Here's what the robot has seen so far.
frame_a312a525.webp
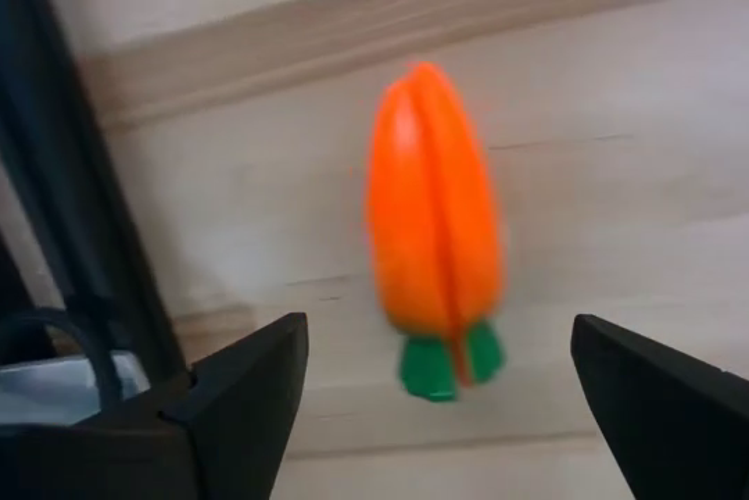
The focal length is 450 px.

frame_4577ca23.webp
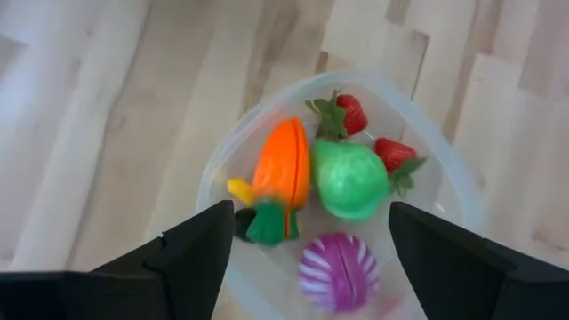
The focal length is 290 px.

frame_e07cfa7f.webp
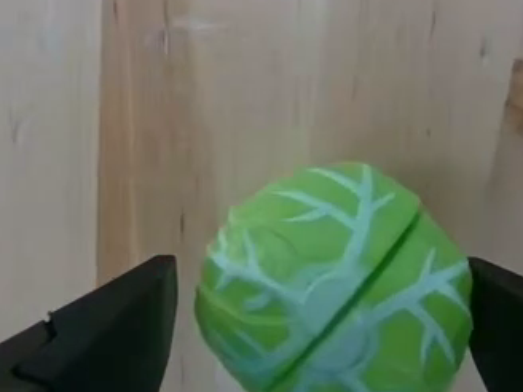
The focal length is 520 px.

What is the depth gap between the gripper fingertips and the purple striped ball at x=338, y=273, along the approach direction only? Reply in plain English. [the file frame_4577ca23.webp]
Roughly 5.8 cm.
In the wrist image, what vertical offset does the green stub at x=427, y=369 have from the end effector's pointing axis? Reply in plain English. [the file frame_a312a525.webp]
Go 2.5 cm down.
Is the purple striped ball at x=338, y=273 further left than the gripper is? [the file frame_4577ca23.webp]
no
